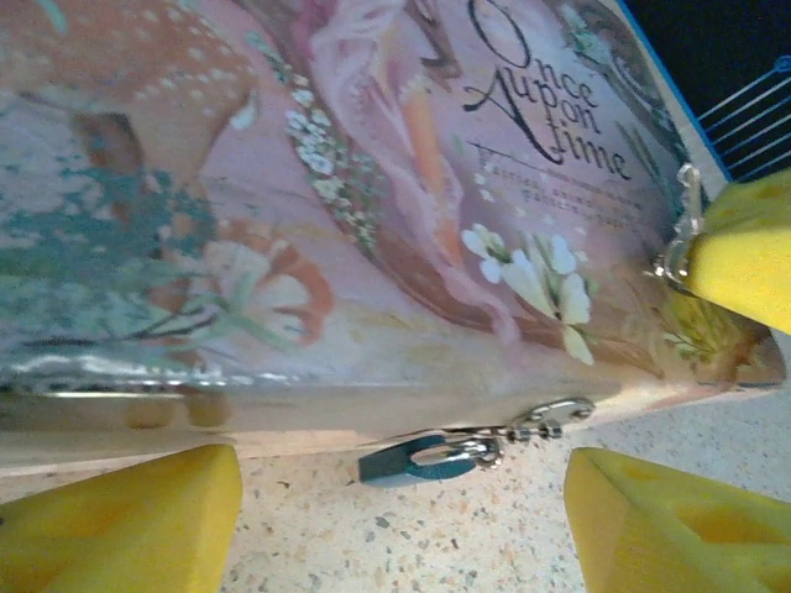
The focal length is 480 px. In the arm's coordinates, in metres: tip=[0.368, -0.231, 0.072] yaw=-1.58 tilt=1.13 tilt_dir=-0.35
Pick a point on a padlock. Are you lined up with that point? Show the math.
Padlock: at (414, 460)
Going straight down, the gripper lands at: (282, 506)
Offset right in the picture ~ 0.014 m
Offset up in the picture ~ 0.007 m
Picture right, in the arm's axes = (cos(yaw), sin(yaw)) = (cos(-1.58), sin(-1.58)) = (-0.009, -1.000)
Picture up, in the arm's axes = (-sin(yaw), cos(yaw)) = (1.000, -0.009)
Move = offset right * picture right + offset up * picture up = 0.014 * (-0.009, -1.000) + 0.007 * (1.000, -0.009) = (0.007, -0.014) m
Goal = tip + move = (0.368, -0.231) + (0.007, -0.014) = (0.375, -0.245) m
Distance to move = sqrt(0.007**2 + (-0.014)**2) = 0.016 m
Lined up (within 0.02 m)? 0.016 < 0.02, so yes
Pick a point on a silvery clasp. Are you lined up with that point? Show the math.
Silvery clasp: at (556, 412)
Going straight down, the gripper lands at: (282, 506)
Offset right in the picture ~ 0.026 m
Offset up in the picture ~ 0.011 m
Picture right, in the arm's axes = (cos(yaw), sin(yaw)) = (cos(-1.58), sin(-1.58)) = (-0.009, -1.000)
Picture up, in the arm's axes = (-sin(yaw), cos(yaw)) = (1.000, -0.009)
Move = offset right * picture right + offset up * picture up = 0.026 * (-0.009, -1.000) + 0.011 * (1.000, -0.009) = (0.011, -0.026) m
Goal = tip + move = (0.368, -0.231) + (0.011, -0.026) = (0.379, -0.257) m
Distance to move = sqrt(0.011**2 + (-0.026)**2) = 0.028 m
Lined up (within 0.02 m)? 0.028 >= 0.02, so no
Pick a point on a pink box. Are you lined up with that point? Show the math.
Pink box: at (371, 185)
Going straight down, the gripper lands at: (282, 506)
Offset right in the picture ~ -0.025 m (measured parallel to the ground, though from here the point appears right of the landing spot)
Offset up in the picture ~ 0.039 m
Picture right, in the arm's axes = (cos(yaw), sin(yaw)) = (cos(-1.58), sin(-1.58)) = (-0.009, -1.000)
Picture up, in the arm's axes = (-sin(yaw), cos(yaw)) = (1.000, -0.009)
Move = offset right * picture right + offset up * picture up = -0.025 * (-0.009, -1.000) + 0.039 * (1.000, -0.009) = (0.039, 0.025) m
Goal = tip + move = (0.368, -0.231) + (0.039, 0.025) = (0.407, -0.206) m
Distance to move = sqrt(0.039**2 + 0.025**2) = 0.046 m
Lined up (within 0.02 m)? 0.046 >= 0.02, so no
